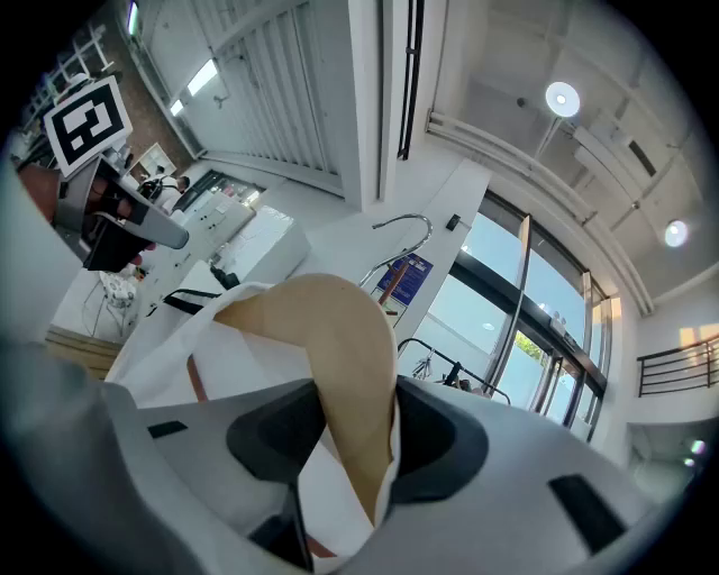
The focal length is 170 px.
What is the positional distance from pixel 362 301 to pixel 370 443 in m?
0.08

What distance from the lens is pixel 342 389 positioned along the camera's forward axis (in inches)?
3.24

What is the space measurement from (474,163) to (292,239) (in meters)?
3.23

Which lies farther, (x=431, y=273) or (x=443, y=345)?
(x=443, y=345)

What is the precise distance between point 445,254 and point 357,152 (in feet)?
3.80

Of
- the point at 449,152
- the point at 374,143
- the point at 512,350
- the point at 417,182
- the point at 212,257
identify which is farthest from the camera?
the point at 449,152

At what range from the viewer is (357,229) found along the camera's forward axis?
1.59 meters

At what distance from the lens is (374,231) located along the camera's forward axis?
1581 mm

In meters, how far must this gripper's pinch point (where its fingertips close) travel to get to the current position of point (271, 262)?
1.25

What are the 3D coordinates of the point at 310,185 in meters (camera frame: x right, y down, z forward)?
(-0.616, -1.318, 1.869)

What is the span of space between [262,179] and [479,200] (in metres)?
3.02

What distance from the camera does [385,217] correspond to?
165.1 centimetres

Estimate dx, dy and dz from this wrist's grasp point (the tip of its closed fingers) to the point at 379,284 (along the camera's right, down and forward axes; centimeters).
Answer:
(16.1, -10.7, 125.5)

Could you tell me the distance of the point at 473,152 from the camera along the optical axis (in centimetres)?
217.9

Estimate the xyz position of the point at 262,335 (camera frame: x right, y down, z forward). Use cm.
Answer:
(-6.5, 2.9, 10.2)

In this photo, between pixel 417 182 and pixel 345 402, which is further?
pixel 417 182

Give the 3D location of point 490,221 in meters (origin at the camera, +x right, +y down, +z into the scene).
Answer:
(2.094, -1.122, 2.219)

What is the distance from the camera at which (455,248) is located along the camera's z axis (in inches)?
59.07

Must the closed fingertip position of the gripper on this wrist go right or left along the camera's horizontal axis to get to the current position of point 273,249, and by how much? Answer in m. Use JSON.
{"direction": "left", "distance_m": 0.599}

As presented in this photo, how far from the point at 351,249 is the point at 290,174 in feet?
4.76

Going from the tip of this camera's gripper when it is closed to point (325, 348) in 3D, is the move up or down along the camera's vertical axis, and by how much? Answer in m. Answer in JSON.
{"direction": "up", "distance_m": 0.021}

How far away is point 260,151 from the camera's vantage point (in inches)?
77.33

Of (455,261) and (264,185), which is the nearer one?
(455,261)

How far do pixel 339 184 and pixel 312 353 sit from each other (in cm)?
202.9

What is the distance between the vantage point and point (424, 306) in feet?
4.26

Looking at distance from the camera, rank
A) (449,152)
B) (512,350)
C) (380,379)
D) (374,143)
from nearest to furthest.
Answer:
(380,379) → (374,143) → (512,350) → (449,152)

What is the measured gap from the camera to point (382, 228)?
1.60 metres
